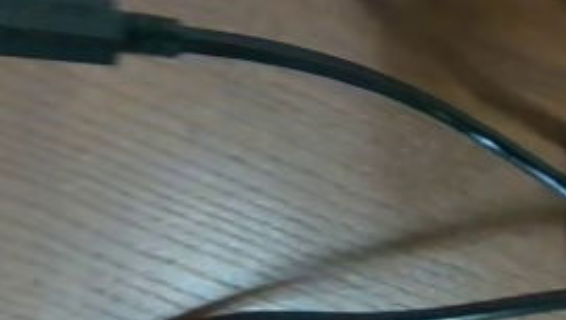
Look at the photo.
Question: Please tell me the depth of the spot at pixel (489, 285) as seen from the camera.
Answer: Around 16.3 centimeters.

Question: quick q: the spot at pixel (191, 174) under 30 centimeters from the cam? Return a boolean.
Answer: True

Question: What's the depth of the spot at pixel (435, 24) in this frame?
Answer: Around 15.8 centimeters.

